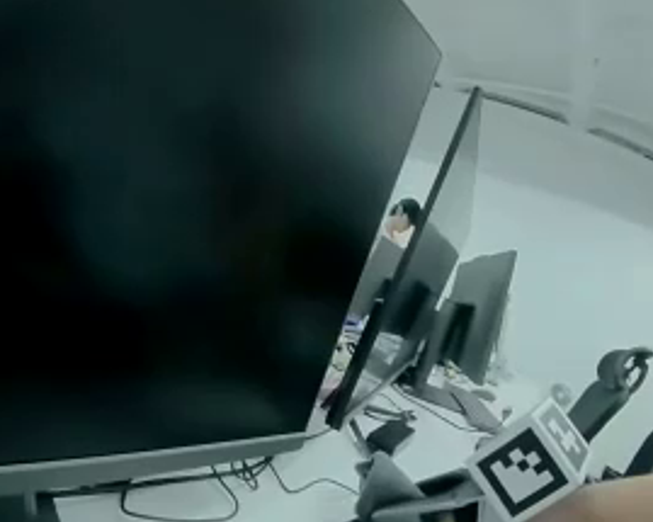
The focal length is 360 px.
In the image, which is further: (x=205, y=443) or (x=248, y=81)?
(x=205, y=443)

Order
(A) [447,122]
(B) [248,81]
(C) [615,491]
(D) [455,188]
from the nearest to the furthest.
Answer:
(B) [248,81] → (C) [615,491] → (D) [455,188] → (A) [447,122]

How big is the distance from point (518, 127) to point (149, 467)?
14.848 ft

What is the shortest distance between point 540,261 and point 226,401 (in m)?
3.827

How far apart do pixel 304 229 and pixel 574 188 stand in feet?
13.503

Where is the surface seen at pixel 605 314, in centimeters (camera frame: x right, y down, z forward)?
(261.5, 34.4, 296.1)

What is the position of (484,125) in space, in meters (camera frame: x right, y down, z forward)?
(1.702, -1.568, 3.999)

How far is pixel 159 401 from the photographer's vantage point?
6.74 inches

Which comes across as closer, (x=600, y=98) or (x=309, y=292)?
(x=309, y=292)

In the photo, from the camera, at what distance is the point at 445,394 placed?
1.083 m

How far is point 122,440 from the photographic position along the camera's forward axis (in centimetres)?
15.9

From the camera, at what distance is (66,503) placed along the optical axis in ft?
0.739

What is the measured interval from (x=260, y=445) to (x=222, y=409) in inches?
2.03

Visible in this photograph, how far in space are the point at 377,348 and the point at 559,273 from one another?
11.890 feet

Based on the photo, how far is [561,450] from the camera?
0.688 feet

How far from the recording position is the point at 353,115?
0.221m

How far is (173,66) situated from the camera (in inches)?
5.76

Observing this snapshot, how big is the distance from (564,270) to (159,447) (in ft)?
12.758

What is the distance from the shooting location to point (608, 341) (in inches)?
113.47

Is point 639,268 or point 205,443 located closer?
point 205,443

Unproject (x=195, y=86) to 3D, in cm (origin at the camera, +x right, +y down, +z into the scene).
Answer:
(-5.4, -7.7, 15.5)

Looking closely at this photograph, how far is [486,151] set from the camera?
3.901m

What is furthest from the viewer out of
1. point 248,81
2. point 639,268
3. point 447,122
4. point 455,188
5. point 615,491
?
point 447,122
